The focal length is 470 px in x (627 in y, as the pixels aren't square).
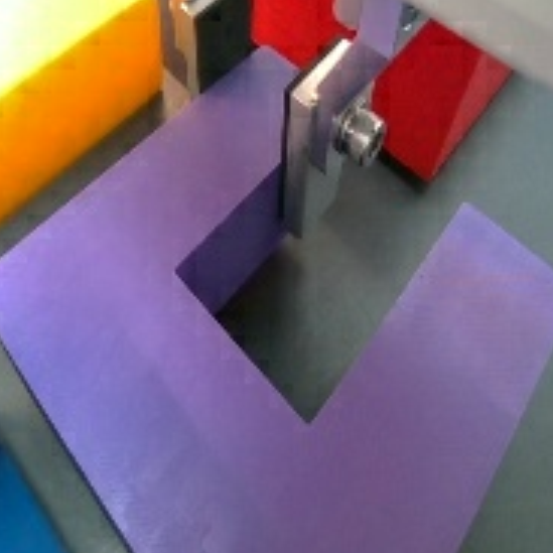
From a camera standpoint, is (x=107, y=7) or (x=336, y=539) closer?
(x=336, y=539)

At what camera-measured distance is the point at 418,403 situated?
10.9cm

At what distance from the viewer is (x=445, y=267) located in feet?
0.414

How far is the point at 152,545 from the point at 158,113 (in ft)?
0.453

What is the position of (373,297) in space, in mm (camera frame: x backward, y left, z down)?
(-167, -33, 5)

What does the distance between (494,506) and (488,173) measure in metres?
0.103

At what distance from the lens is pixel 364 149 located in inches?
4.88

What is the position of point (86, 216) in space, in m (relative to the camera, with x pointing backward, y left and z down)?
(-0.124, 0.052, -0.012)

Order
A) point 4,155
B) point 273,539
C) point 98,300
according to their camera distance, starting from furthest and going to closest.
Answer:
point 4,155 > point 98,300 > point 273,539

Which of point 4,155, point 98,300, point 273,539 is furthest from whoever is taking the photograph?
point 4,155

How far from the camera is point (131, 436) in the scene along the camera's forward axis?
0.099 m

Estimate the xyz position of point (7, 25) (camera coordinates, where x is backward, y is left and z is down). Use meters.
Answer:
(-0.150, 0.091, -0.064)

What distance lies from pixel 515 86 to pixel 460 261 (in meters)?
0.133

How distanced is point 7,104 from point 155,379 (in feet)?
0.292

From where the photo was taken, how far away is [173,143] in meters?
0.138

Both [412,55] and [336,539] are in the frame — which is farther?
[412,55]

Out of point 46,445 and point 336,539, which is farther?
point 46,445

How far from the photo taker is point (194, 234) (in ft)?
0.407

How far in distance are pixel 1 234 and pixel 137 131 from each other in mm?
60

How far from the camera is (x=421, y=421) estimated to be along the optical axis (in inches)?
4.20

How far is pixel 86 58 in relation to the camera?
0.516 ft

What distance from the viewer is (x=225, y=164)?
0.136 m

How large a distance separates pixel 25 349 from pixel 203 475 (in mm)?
48
